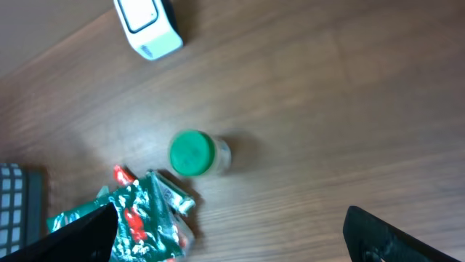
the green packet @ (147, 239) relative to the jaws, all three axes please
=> left 135 mm / down 247 mm / forward 199 mm
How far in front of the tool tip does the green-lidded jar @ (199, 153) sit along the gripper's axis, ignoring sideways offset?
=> around 205 mm
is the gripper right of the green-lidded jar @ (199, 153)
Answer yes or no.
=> yes
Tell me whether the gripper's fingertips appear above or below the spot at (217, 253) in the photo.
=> above
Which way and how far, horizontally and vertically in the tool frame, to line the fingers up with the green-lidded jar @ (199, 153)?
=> left 43 mm / down 90 mm
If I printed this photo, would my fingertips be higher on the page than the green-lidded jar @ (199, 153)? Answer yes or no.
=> no
